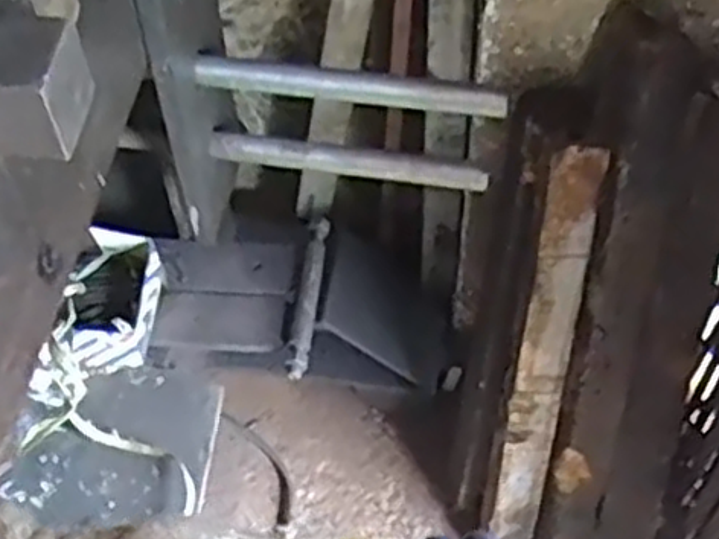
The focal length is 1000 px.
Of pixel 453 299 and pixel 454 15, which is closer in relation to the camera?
pixel 454 15

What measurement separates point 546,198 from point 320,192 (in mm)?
417

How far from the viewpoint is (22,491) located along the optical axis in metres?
0.967

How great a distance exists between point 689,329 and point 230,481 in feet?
2.068

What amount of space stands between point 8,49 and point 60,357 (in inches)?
21.57

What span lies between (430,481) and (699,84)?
2.253 ft

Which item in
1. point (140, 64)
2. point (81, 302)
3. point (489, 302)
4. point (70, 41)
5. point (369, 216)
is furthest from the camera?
point (369, 216)

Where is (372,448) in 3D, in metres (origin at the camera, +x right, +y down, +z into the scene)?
(0.018, 0.250, 1.392)

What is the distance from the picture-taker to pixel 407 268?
4.571 ft

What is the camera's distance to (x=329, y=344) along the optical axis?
1.292 metres

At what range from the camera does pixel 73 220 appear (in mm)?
646

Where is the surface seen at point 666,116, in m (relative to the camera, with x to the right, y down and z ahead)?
(0.280, -0.140, 0.915)

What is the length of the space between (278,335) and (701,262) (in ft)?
1.501

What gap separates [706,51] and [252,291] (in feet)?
1.691

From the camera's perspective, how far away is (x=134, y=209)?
1.163m

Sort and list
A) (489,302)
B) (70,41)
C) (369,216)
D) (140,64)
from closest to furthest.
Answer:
(70,41)
(140,64)
(489,302)
(369,216)

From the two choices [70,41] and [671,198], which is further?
[671,198]

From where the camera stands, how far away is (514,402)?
3.673ft

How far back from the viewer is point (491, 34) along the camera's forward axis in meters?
0.965

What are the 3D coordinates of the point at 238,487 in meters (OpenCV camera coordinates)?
(-0.164, 0.296, 1.347)

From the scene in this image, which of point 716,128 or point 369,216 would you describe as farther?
point 369,216

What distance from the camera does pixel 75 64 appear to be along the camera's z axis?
18.99 inches

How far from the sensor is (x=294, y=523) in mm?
1333
